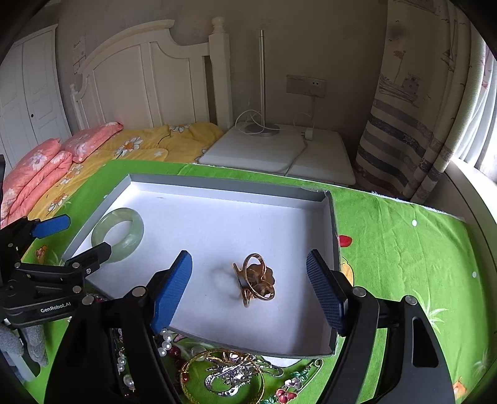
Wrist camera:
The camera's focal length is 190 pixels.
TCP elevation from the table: 5 centimetres
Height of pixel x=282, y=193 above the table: 2 centimetres
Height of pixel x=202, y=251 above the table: 0 centimetres
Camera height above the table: 16 centimetres
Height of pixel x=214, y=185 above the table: 2 centimetres
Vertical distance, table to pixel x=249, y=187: 2 centimetres
